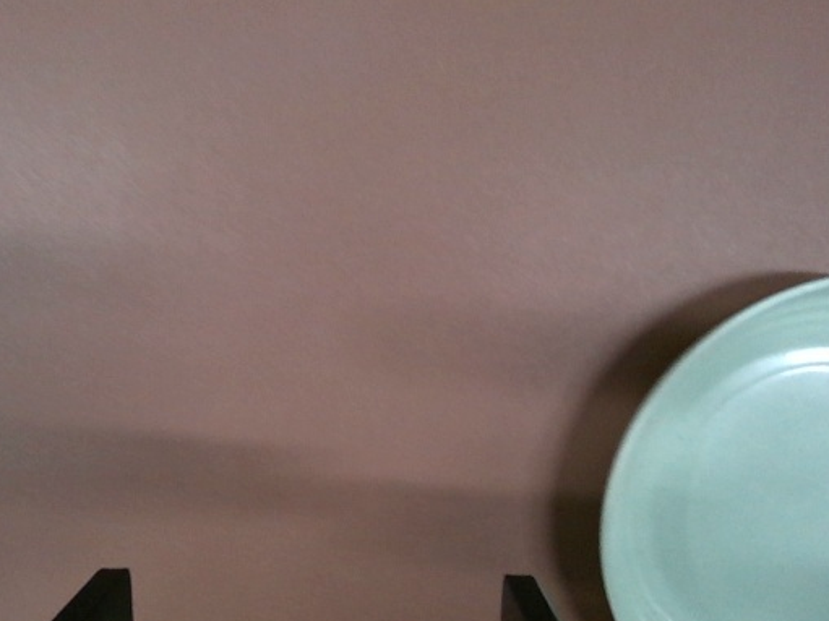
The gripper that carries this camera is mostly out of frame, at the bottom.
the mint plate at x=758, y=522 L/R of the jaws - right
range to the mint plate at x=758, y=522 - 26.3 cm
